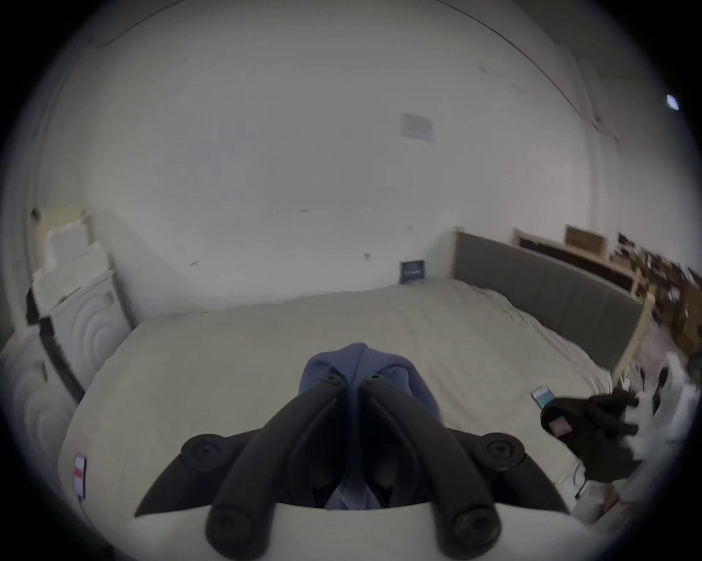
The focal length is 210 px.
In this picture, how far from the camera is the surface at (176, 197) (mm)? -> about 791 mm
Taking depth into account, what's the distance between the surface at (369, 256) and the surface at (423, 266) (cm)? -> about 39.3 cm
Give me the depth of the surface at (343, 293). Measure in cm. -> about 117.4 cm
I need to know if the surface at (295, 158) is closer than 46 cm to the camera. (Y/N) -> N
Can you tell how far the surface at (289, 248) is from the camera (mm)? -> about 1058 mm
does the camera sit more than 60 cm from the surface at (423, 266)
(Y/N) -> Y
